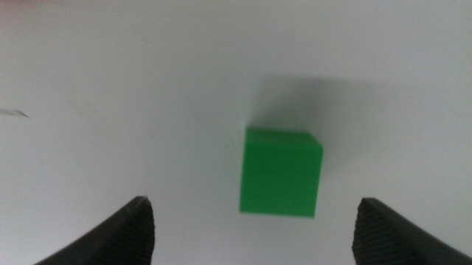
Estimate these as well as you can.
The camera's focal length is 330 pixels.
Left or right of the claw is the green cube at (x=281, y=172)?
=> right
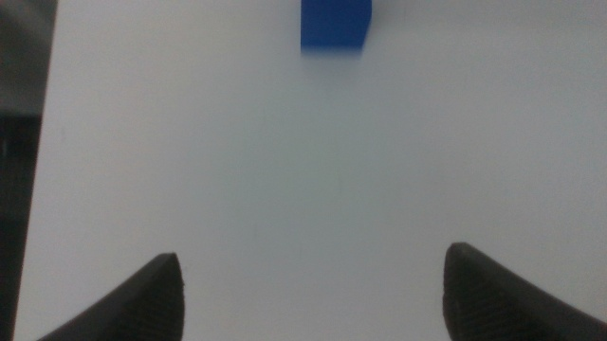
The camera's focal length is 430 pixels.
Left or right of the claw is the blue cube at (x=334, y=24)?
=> right
